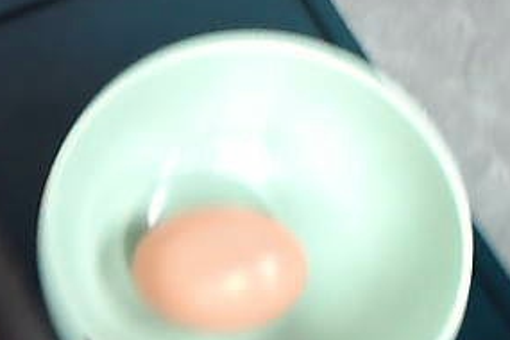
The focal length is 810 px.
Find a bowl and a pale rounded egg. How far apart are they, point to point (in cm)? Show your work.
Bowl: pixel (280, 126), depth ~ 30.8 cm
Pale rounded egg: pixel (213, 269), depth ~ 28.9 cm
Gap across the image ~ 5.8 cm
Depth gap = 30.8 - 28.9 = 1.9 cm
Total distance = sqrt(gap across the image**2 + depth gap**2) = sqrt(5.8**2 + 1.9**2) = 6.1 cm
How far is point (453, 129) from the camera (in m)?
0.350
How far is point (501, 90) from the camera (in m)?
0.361
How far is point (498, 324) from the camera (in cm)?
32.2
